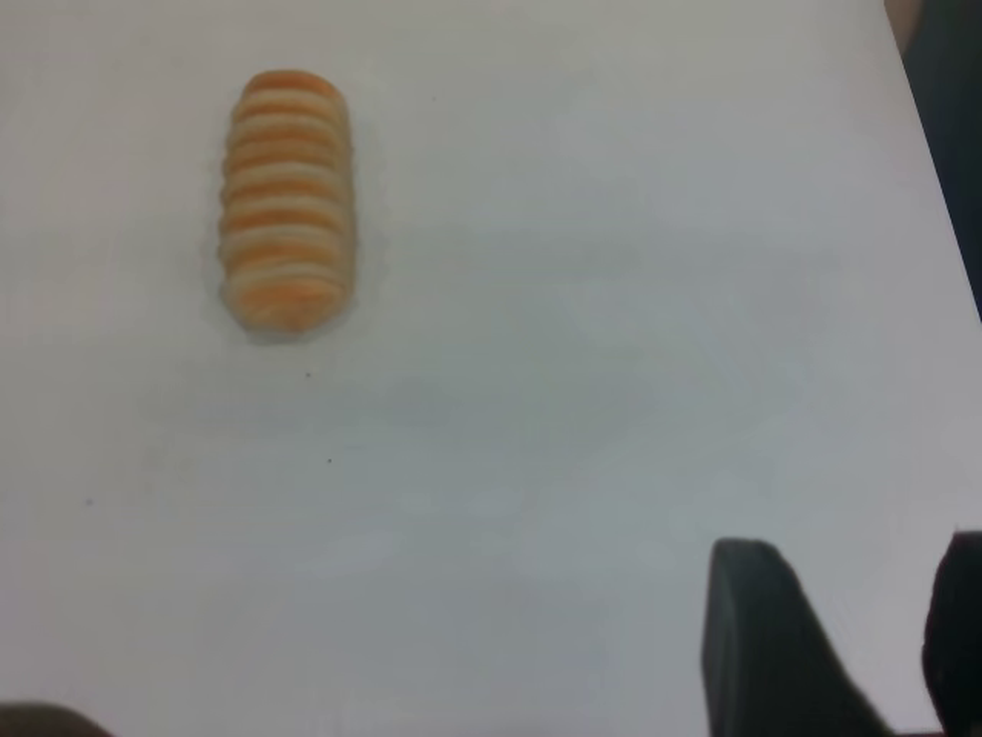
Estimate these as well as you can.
- What size is the bread near (287, 201) along its longest edge? Use a full sentence.
- The maximum extent of the bread near (287, 201) is roughly 14.1 centimeters.
- What distance is the bread near (287, 201) from the camera at? Use a full sentence.
- In this image, the depth of the bread near (287, 201) is roughly 44.3 centimeters.
- I'm curious how wide the bread near (287, 201) is. Use a full sentence.
- Width-wise, the bread near (287, 201) comes in at 6.4 centimeters.
